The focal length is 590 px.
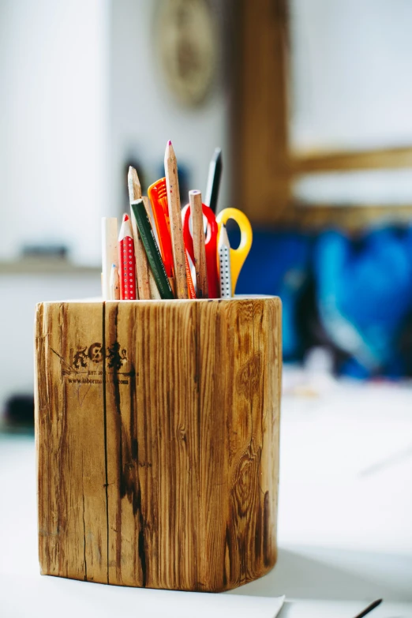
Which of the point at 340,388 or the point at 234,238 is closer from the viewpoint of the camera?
the point at 340,388

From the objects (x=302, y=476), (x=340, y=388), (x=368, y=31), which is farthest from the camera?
(x=368, y=31)

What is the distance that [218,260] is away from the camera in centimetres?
44

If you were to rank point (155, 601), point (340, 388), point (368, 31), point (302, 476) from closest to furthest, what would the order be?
point (155, 601) < point (302, 476) < point (340, 388) < point (368, 31)

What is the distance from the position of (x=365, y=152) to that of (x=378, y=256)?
0.26 metres

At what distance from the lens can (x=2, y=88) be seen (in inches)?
38.0

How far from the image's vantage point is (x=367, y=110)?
138 centimetres

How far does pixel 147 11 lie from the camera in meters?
1.17

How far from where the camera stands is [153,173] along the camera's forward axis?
118cm

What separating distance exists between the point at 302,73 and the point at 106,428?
1285 millimetres

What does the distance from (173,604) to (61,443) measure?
5.0 inches

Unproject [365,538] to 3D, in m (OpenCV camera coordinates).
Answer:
(0.13, 0.18, 0.47)

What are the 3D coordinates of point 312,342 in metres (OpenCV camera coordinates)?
(0.24, 0.08, 1.36)

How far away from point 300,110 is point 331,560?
4.06 ft

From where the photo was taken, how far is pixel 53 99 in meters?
1.04

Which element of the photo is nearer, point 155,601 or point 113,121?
point 155,601

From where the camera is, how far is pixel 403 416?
0.91 meters

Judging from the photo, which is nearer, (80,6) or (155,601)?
(155,601)

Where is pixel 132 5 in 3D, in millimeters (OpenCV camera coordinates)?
(-139, -571, 1113)

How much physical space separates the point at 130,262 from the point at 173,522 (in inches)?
6.9

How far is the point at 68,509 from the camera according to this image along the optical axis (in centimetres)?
40

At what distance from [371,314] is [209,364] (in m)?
0.98

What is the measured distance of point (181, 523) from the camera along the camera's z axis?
15.1 inches
